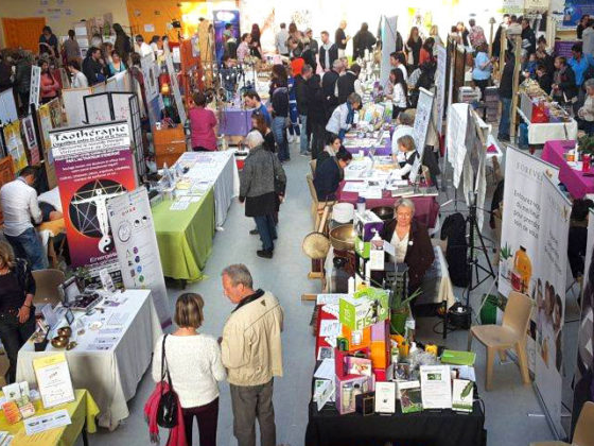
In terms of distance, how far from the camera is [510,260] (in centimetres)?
546

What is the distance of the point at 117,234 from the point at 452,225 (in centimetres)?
304

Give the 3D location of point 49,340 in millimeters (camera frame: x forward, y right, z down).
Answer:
(4785, -1685, 798)

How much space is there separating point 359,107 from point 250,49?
26.1ft

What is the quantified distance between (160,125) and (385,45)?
4.93 m

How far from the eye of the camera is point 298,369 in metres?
5.47

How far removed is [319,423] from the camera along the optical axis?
154 inches

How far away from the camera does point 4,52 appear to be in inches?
675

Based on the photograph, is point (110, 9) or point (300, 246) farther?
point (110, 9)

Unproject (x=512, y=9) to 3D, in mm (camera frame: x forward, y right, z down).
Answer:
(18465, 5782, -5726)

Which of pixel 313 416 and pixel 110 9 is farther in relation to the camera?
pixel 110 9

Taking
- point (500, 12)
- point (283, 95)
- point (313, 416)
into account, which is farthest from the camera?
point (500, 12)

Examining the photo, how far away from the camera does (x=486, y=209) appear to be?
29.0ft

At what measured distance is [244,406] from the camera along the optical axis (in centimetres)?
412

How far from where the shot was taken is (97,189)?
6.02 meters

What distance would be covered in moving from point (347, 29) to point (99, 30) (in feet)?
22.9

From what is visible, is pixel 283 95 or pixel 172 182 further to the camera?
pixel 283 95

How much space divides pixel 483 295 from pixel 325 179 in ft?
6.66

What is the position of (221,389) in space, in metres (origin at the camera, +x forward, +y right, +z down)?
(5.25, -0.57, 1.25)

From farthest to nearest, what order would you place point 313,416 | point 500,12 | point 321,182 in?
point 500,12 → point 321,182 → point 313,416

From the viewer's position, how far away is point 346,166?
7.79m

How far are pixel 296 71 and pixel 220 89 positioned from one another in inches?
82.8

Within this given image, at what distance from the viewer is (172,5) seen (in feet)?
68.1
